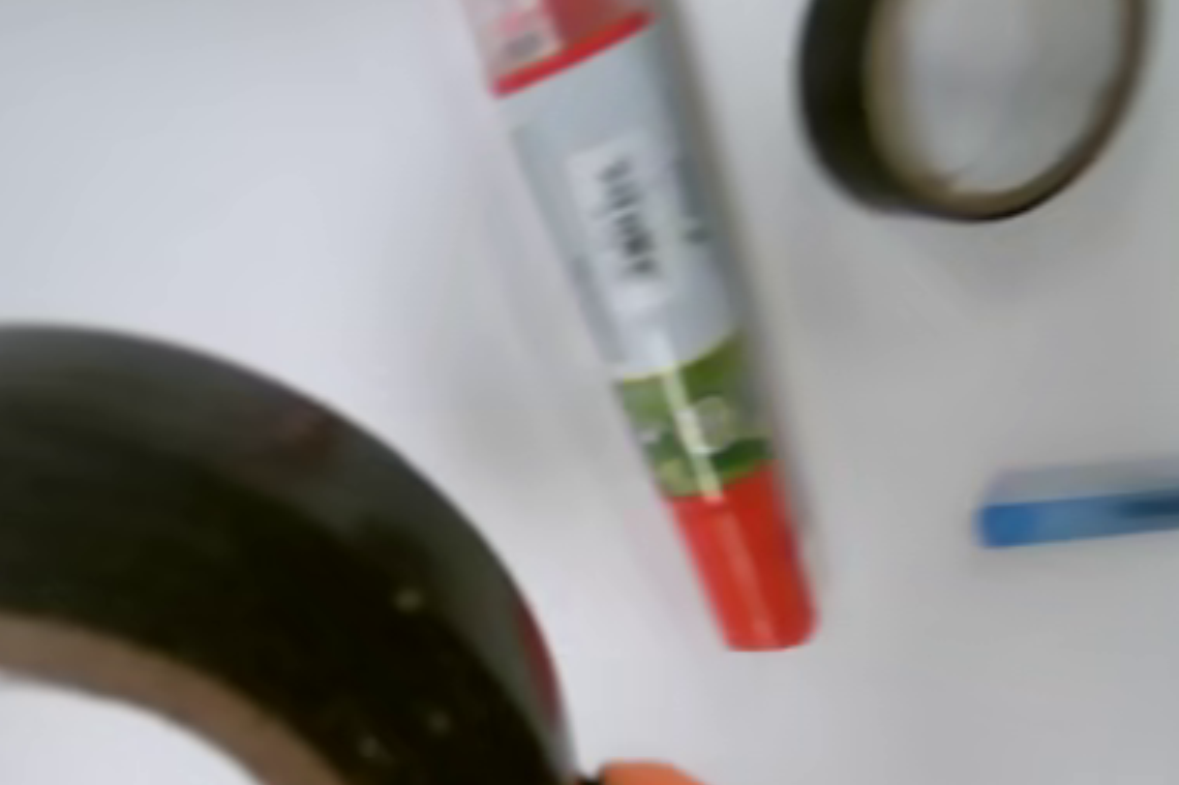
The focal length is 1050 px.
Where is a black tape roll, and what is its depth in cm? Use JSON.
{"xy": [851, 72], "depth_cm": 14.9}
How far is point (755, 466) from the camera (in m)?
0.163
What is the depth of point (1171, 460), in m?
0.211
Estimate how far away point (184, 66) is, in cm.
13.8
